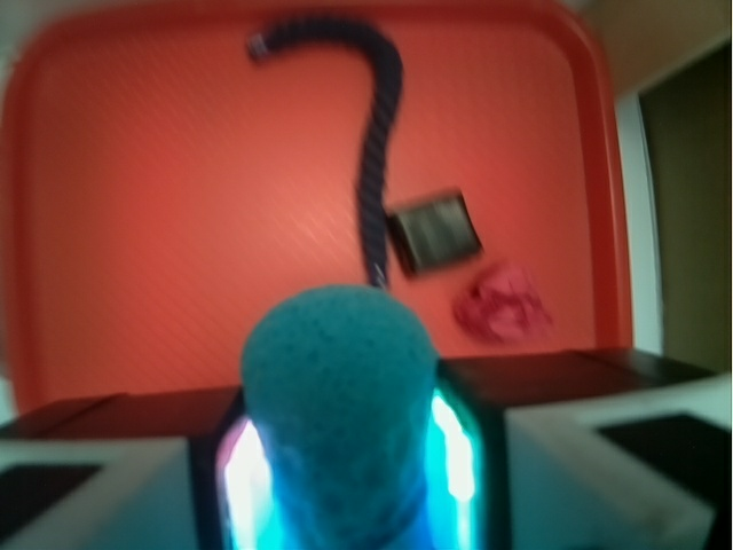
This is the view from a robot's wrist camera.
In this image, the depth of the spot at x=64, y=248 is roughly 224 mm.
The spot at x=37, y=75 has a depth from the camera of 219 mm.
Measured from the camera, the spot at x=636, y=183 is 245 mm away.
